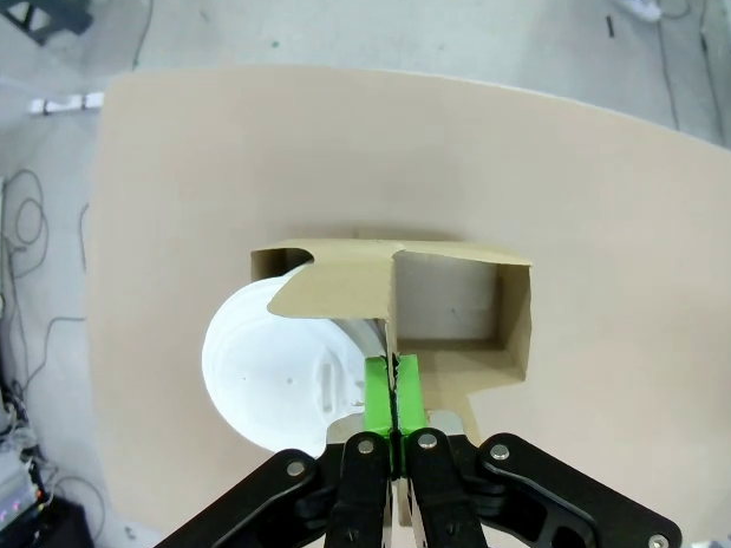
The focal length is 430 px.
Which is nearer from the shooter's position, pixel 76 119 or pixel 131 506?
pixel 131 506

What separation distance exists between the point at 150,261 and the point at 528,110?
0.441 metres

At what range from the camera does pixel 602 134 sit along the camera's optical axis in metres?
0.403

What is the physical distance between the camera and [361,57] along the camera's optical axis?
123.1 cm

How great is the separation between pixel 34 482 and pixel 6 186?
1.345m

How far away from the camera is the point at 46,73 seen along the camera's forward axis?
130.5 centimetres

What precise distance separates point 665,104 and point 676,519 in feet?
4.428

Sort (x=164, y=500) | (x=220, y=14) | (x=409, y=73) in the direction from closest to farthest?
1. (x=409, y=73)
2. (x=164, y=500)
3. (x=220, y=14)

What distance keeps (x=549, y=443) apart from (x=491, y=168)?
12.38 inches

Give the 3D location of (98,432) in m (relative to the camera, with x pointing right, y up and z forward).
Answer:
(-0.355, -0.209, 0.465)

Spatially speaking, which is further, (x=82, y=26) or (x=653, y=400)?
(x=82, y=26)

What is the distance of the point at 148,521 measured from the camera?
1.556 feet

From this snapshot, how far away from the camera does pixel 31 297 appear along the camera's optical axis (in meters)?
1.375

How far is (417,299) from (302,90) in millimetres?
246

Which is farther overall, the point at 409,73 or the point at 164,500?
the point at 164,500

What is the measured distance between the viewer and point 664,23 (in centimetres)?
113.8

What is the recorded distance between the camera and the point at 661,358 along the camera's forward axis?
421mm

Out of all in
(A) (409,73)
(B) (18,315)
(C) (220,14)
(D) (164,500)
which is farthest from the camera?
(B) (18,315)

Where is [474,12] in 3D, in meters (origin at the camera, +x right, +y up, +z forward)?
(0.354, 0.859, 1.195)

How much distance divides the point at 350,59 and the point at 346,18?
158 mm

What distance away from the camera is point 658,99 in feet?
3.839

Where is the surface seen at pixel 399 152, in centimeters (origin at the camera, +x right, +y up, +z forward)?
(3.4, 12.1, 41.6)

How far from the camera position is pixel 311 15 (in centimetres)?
122.9
